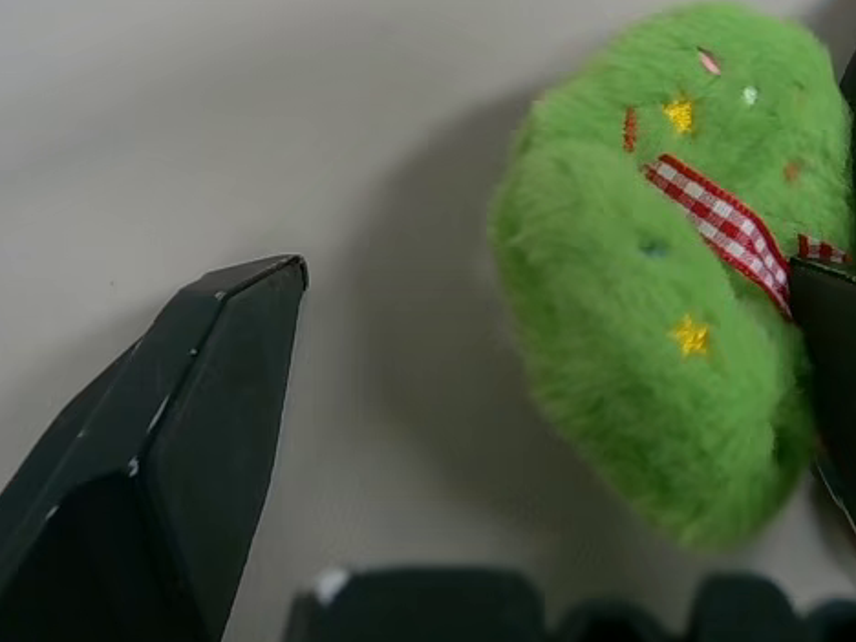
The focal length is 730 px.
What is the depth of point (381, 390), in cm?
9.9
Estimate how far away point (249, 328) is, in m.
0.079
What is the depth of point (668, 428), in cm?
7.8
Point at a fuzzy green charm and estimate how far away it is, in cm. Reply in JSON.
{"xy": [668, 262], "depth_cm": 8.4}
